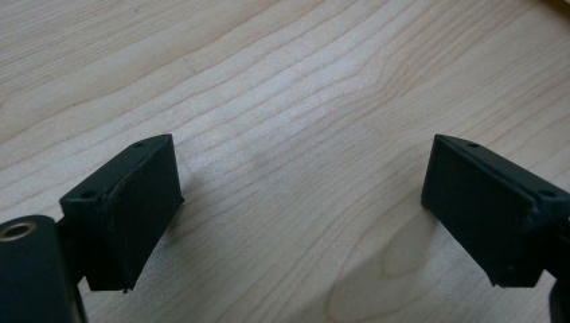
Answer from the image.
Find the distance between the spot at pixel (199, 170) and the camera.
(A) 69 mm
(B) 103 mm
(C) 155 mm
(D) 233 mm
(B) 103 mm
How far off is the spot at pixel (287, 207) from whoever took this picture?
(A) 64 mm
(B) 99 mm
(B) 99 mm
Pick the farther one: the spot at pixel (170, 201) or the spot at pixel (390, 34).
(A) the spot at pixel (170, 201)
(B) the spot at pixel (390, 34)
(B) the spot at pixel (390, 34)
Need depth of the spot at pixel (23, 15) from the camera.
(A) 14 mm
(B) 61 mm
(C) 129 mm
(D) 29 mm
(C) 129 mm
